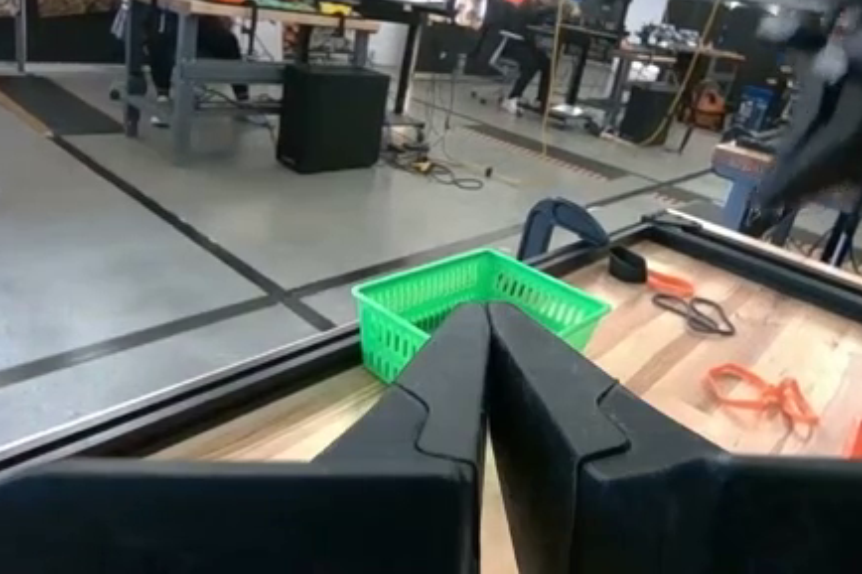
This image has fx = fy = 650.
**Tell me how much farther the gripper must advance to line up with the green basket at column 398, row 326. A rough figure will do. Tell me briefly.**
Roughly 24 centimetres ahead of the tips.

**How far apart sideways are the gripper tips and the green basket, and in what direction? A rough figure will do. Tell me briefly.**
About 3 centimetres left, I think.

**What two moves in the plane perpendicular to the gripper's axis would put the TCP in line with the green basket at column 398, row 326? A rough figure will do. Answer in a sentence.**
The gripper should go 3 centimetres left and 13 centimetres down.

